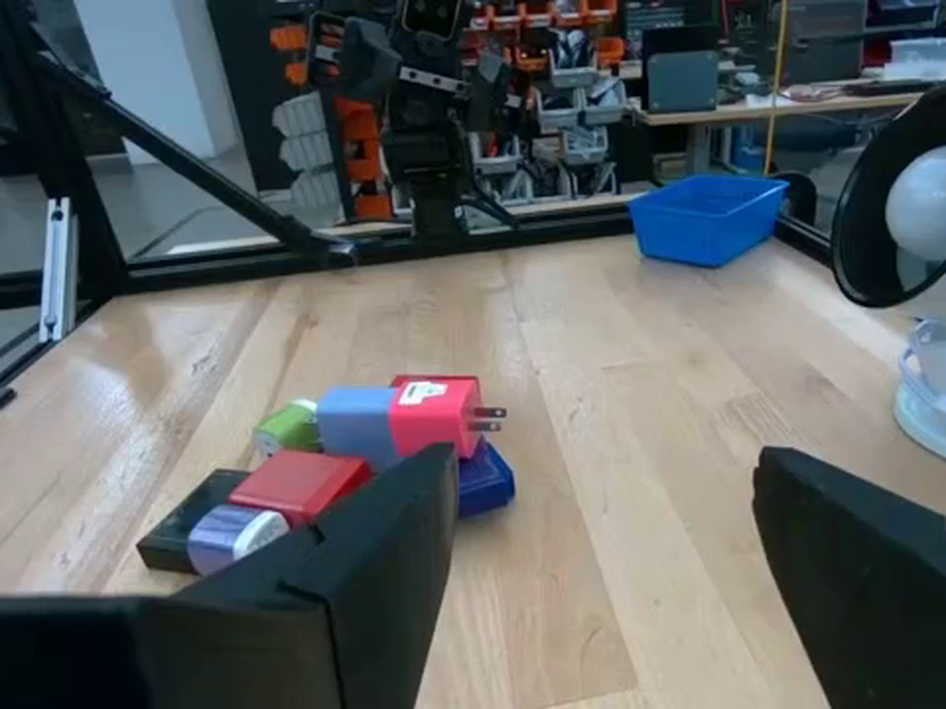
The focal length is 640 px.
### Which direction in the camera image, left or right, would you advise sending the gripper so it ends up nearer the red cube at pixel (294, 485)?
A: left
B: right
A: left

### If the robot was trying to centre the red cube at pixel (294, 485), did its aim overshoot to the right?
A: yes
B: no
A: yes

